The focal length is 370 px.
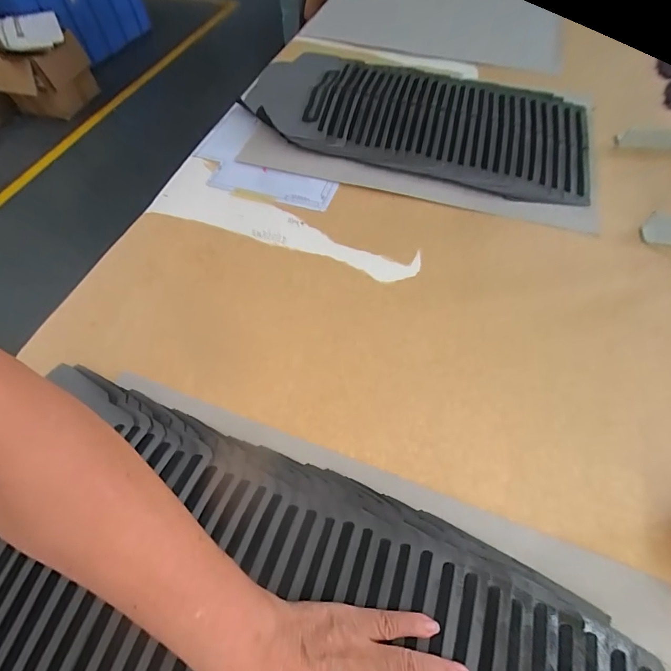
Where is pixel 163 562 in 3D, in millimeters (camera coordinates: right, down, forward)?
(-102, 134, 219)

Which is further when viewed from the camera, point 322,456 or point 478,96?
point 478,96

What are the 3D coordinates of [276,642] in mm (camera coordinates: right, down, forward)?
(-39, 203, 244)

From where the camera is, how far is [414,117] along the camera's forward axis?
0.623m

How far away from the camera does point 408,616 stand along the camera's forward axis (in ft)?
0.943

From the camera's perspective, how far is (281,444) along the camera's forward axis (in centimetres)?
36.6

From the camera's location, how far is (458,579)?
0.996ft

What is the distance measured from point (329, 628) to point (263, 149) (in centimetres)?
60.4

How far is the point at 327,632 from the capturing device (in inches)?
10.45

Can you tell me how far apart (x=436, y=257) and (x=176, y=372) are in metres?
0.347

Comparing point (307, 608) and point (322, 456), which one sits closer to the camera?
point (307, 608)

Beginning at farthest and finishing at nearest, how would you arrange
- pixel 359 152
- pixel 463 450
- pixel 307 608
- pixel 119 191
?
pixel 119 191 → pixel 359 152 → pixel 463 450 → pixel 307 608

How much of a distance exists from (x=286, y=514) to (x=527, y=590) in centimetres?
20.6

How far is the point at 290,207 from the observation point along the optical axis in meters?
0.528

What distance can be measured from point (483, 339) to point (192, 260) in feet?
1.226

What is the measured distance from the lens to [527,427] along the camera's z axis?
376mm

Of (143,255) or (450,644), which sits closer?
(450,644)

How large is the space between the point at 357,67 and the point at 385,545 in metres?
0.759

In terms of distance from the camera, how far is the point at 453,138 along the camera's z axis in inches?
23.19

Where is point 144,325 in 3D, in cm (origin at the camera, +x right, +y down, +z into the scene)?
(-22.6, -1.2, 43.9)

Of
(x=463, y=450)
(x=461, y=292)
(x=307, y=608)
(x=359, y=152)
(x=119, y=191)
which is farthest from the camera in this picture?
(x=119, y=191)

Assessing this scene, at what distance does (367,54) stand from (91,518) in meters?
0.836

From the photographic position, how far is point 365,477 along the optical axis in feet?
1.139
